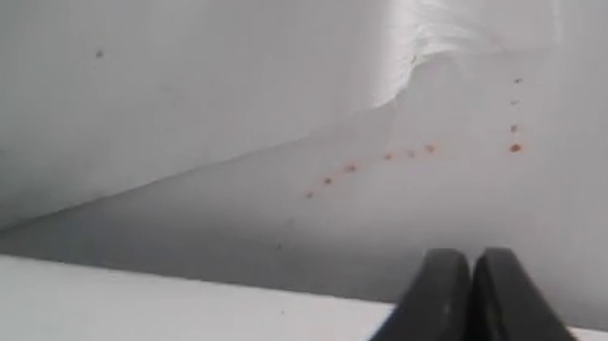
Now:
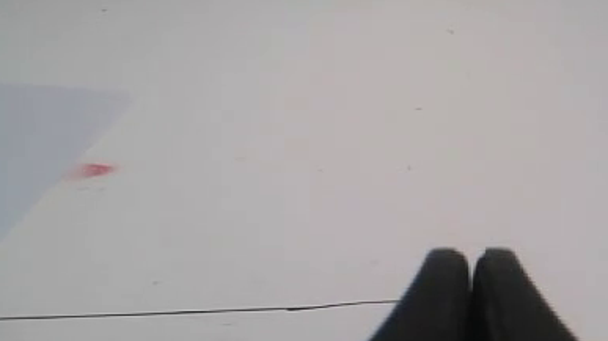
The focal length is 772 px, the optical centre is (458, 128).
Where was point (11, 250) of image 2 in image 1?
out of view
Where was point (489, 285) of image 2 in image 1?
on the gripper
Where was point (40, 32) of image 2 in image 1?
out of view
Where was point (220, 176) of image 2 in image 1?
out of view
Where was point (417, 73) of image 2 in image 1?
out of view
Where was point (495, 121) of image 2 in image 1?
out of view
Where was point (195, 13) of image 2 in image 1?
out of view
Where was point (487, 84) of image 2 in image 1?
out of view
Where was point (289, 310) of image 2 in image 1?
out of view
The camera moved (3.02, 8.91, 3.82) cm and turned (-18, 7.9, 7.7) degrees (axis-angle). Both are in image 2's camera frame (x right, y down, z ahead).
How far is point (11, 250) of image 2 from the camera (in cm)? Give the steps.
Match in image 1: out of view, so can't triangulate
Depth by eye ~ 38.0 cm
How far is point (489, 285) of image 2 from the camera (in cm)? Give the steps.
Match in image 1: it moves with the camera, so can't triangulate
Depth by eye ~ 10.2 cm
